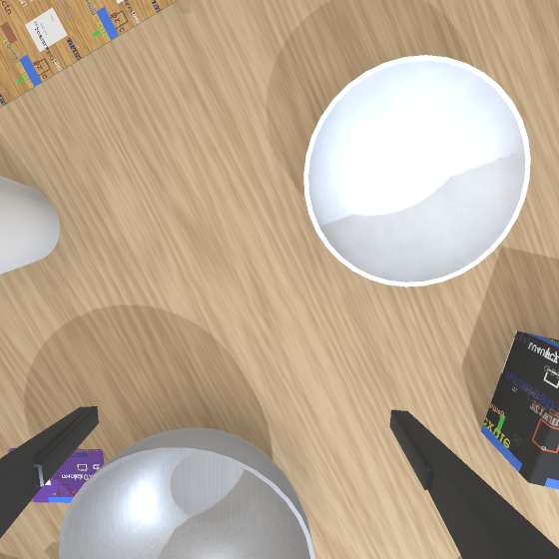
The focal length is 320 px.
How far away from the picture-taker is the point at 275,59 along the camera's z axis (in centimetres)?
22.9

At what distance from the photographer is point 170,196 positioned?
24.7 cm

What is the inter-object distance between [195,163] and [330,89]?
4.41 inches

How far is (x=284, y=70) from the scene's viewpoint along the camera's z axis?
229 mm

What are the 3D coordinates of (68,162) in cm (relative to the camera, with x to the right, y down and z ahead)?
(-16.1, -8.9, 24.6)

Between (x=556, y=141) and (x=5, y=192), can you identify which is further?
(x=556, y=141)

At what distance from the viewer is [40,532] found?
30.1 cm

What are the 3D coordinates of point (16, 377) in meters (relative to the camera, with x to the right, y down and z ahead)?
(-0.226, 0.084, 0.276)

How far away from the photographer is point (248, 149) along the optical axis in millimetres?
239

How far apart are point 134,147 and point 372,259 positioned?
0.642 ft

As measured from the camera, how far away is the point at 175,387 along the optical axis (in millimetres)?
272

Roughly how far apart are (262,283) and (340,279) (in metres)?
0.062

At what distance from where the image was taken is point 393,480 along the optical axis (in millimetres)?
278

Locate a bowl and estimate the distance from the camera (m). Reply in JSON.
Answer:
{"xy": [187, 503], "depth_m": 0.285}

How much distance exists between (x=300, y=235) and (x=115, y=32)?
4.217 feet

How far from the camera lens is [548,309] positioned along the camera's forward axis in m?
0.249

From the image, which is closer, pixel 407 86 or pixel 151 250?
pixel 407 86

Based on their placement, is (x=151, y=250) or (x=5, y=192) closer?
(x=5, y=192)
